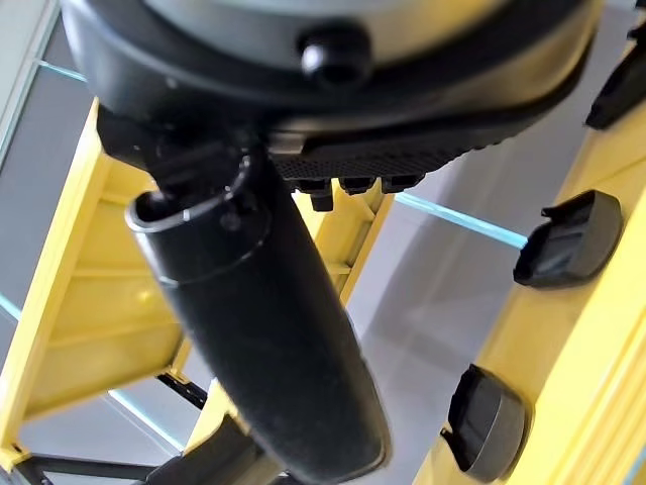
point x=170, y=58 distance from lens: 5 centimeters
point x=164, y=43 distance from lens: 4 centimeters
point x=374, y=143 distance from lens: 6 centimeters
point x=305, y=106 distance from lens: 5 centimeters
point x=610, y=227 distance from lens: 39 centimeters
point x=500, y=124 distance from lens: 6 centimeters
